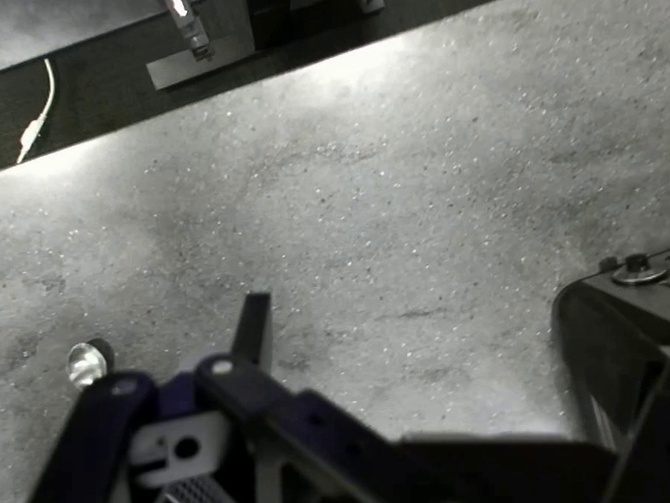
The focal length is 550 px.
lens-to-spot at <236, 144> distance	53 cm.
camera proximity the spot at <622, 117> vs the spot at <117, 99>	The spot at <622, 117>.
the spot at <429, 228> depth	57 cm.
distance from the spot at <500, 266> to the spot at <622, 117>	20 cm.
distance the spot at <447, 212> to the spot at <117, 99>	124 cm.
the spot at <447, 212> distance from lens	57 cm.
